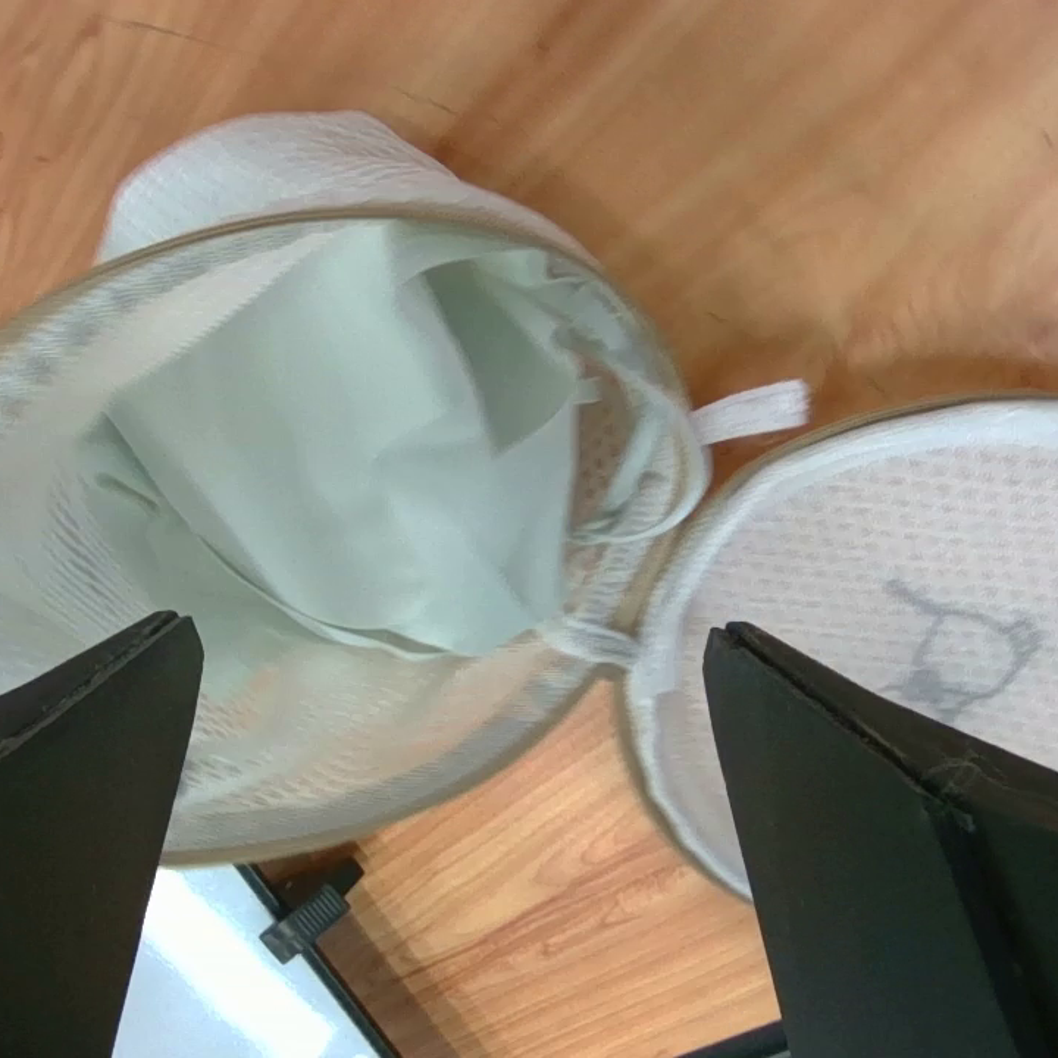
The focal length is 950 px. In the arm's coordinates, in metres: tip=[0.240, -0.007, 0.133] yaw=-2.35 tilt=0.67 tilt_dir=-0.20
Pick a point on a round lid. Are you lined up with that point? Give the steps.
Round lid: at (1039, 560)
Spot straight below the gripper: (601, 483)
Error right in the picture ≈ 0.098 m
Error up in the picture ≈ -0.017 m
Picture right, in the arm's axes = (cos(yaw), sin(yaw)) = (cos(-2.35), sin(-2.35)) = (-0.703, -0.711)
Picture up, in the arm's axes = (-sin(yaw), cos(yaw)) = (0.711, -0.703)
Move = error right × picture right + error up × picture up = 0.098 × (-0.703, -0.711) + (-0.017) × (0.711, -0.703) = (-0.081, -0.058) m
Goal = tip + move = (0.240, -0.007) + (-0.081, -0.058) = (0.159, -0.065) m
Distance to move = √((-0.081)² + (-0.058)²) = 0.100 m
Lined up (within 0.02 m)? 0.100 ≥ 0.02, so no
